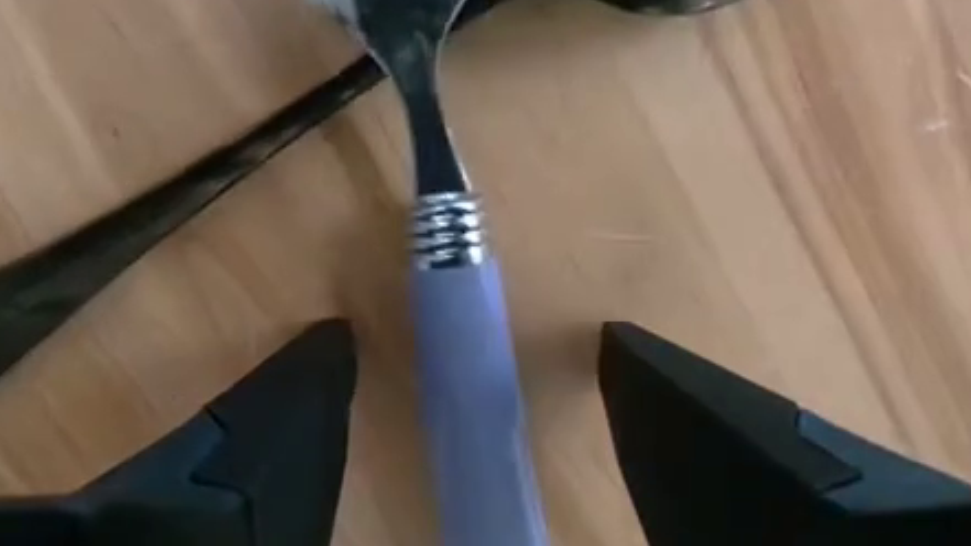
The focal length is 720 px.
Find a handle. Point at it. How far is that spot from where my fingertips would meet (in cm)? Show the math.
Where the fingertips would meet: at (492, 347), depth: about 10.9 cm
Handle: at (470, 392), depth: about 9.9 cm
Forward = object depth - fingertip depth = 9.9 - 10.9 = -1.0 cm
Right of the fingertips: about -0.4 cm
Down from the fingertips: about 0.5 cm
Distance = sqrt(forward^2 + right^2 + down^2) = sqrt((-1.0)^2 + (-0.4)^2 + 0.5^2) = 1.2 cm
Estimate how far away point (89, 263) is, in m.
0.103
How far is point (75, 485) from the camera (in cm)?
11.0
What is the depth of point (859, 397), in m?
0.110
